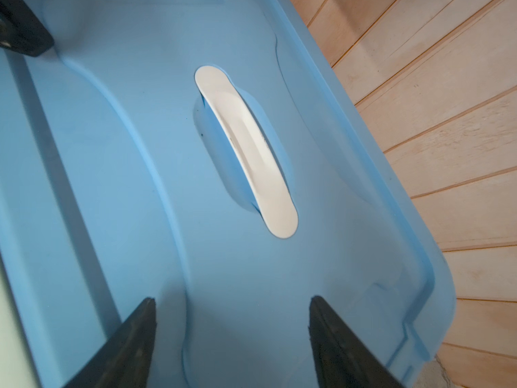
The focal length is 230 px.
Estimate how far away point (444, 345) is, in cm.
35.0
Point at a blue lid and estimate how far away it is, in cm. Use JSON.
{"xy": [121, 206], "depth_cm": 10.4}
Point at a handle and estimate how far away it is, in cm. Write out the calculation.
Pixel: (230, 110)
Opposite edges: (208, 66), (291, 235)
Size in pixels = sqrt((291 - 208)^2 + (235 - 66)^2) = 188 px
Real size: about 11.6 cm
Distance from the camera = focal length * real size / size in pixels = 230 * 11.6 / 188 = 14.2 cm
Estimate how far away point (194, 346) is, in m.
0.10
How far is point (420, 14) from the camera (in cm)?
25.0
